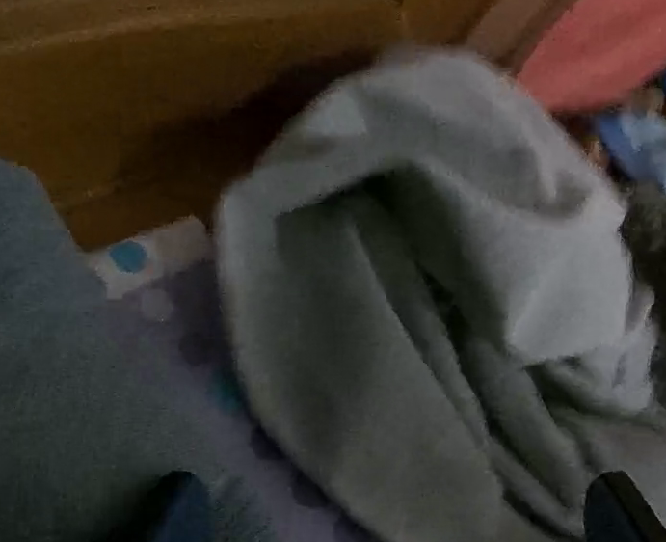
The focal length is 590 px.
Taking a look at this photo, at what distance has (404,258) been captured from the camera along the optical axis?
0.194 metres

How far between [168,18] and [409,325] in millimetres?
131

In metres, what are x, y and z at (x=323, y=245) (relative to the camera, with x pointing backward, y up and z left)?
(-0.187, 0.008, 0.003)

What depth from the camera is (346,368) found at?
17.6 centimetres

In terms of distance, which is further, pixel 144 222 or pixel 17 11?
pixel 144 222

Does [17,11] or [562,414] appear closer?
[17,11]

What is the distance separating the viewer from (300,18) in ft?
0.707

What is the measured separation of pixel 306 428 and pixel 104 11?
14.8cm

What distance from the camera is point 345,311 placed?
0.181 m

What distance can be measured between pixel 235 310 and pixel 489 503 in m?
0.102

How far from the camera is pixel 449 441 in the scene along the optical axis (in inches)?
7.13

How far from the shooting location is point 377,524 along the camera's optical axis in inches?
6.48

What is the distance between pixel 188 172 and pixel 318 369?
0.329ft

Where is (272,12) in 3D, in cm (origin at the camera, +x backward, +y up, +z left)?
(-20.6, 9.7, 2.4)

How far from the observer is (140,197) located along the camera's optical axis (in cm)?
21.0

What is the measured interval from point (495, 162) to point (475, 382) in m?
0.076

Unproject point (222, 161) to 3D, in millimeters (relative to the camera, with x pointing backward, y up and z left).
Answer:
(-235, 45, 45)

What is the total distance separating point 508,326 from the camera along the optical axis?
19.3 centimetres

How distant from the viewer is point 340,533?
16.3 centimetres

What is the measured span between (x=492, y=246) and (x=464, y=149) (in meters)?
0.035
